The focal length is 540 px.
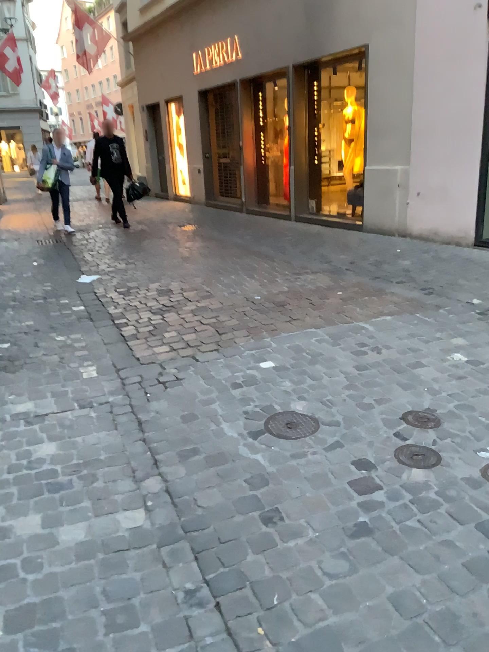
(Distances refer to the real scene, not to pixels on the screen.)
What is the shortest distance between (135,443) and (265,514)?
78cm

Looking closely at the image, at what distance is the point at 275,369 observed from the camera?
3109 mm

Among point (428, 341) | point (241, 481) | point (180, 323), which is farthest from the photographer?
point (180, 323)

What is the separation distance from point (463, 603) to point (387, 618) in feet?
0.73

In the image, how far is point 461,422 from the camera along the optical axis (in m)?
2.41

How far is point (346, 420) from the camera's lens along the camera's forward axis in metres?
2.50

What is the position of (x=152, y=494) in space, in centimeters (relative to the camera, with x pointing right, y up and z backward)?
(-35, -67, -207)

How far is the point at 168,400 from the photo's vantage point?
284 cm

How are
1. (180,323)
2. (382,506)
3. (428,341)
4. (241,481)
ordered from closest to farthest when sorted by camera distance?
(382,506), (241,481), (428,341), (180,323)

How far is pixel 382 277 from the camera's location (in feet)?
16.3

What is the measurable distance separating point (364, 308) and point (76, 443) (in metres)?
2.45

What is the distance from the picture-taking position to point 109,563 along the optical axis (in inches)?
68.3

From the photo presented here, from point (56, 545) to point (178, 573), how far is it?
44 cm

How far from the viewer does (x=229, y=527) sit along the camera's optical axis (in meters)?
1.86

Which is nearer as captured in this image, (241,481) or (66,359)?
(241,481)

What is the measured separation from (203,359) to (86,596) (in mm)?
1831

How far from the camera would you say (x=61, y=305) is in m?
4.70

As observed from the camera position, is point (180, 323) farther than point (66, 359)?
Yes

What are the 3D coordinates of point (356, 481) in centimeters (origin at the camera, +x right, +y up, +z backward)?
(43, -61, -205)

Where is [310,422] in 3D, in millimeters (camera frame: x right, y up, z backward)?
(311, -480, -2504)

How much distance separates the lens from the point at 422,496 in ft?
6.34

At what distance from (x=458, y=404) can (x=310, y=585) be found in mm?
1322

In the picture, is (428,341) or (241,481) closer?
(241,481)
